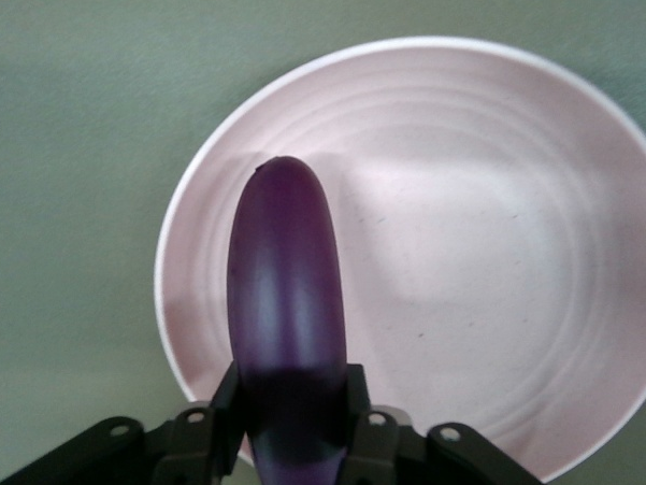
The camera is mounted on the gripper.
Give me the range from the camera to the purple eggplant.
From where the picture was taken, the purple eggplant is about 12.3 cm away.
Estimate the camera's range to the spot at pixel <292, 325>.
The spot at pixel <292, 325> appears at a camera distance of 12.3 cm.
